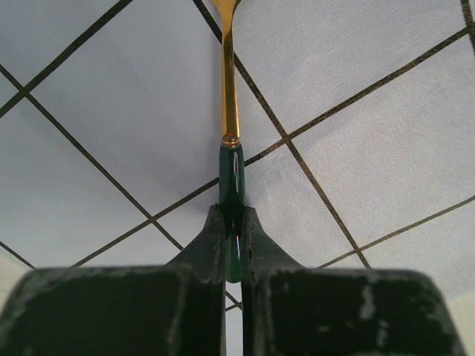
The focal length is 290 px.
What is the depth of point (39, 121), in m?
0.131
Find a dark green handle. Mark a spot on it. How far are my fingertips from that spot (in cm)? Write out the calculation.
Where the fingertips would meet: at (235, 214), depth ≈ 14.9 cm
Dark green handle: at (231, 156), depth ≈ 12.9 cm
Forward = object depth − fingertip depth = 12.9 − 14.9 = -2.0 cm
Right of the fingertips ≈ -0.1 cm
Down from the fingertips ≈ -2.9 cm
Distance = √(forward² + right² + down²) = √((-2.0)² + (-0.1)² + (-2.9)²) = 3.5 cm
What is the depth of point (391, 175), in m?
0.142
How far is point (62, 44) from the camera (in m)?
0.115
